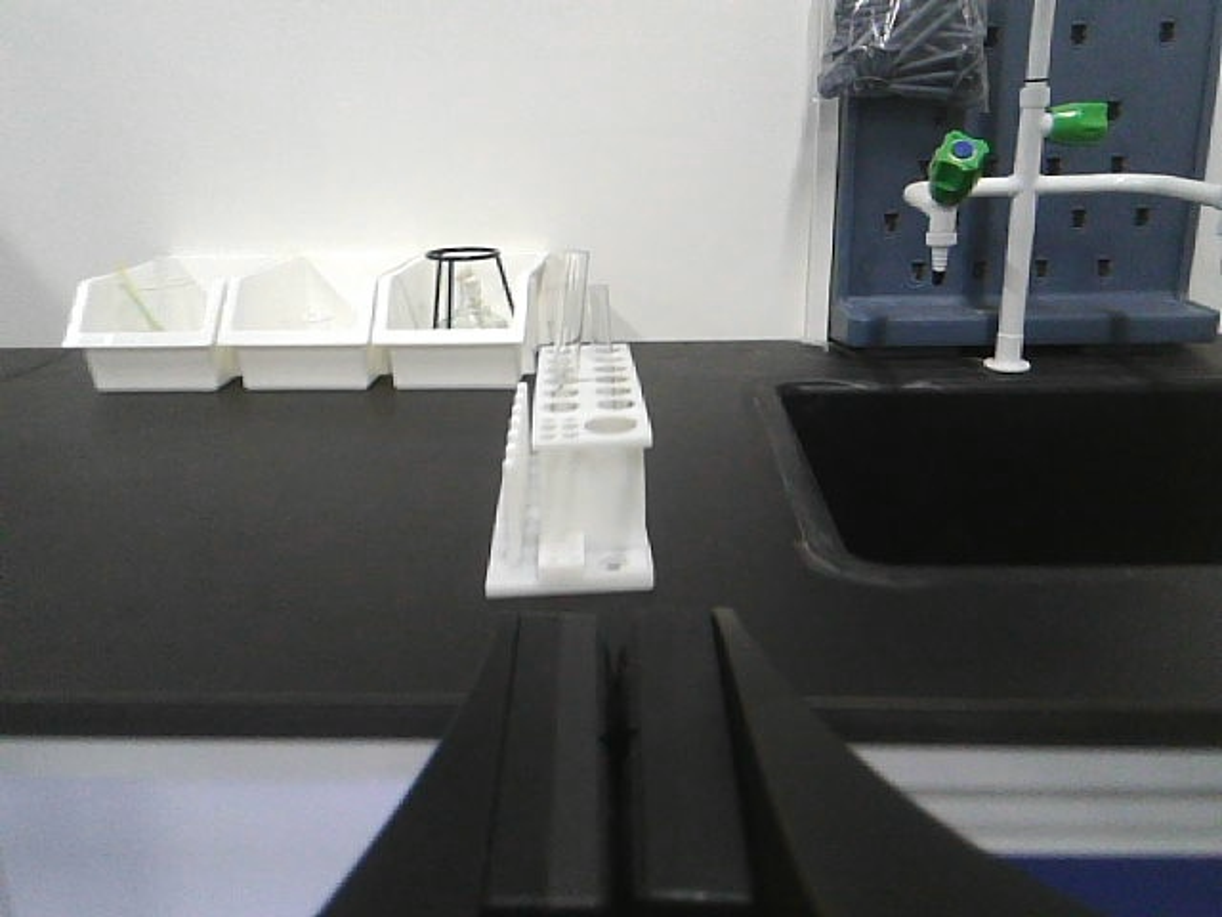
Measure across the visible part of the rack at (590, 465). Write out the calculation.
True size ≈ 8.5 cm
Opposite edges: (503, 465), (644, 465)
Size in pixels = 644 - 503 = 141 px
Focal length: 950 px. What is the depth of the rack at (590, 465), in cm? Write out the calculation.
Depth = focal length × true size / size in pixels = 950 × 8.5 / 141 = 57.3 cm
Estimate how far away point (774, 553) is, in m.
0.608
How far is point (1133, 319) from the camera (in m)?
1.026
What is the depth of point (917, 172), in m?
1.072
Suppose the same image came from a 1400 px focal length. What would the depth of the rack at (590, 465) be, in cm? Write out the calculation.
Depth = focal length × true size / size in pixels = 1400 × 8.5 / 141 = 84.4 cm
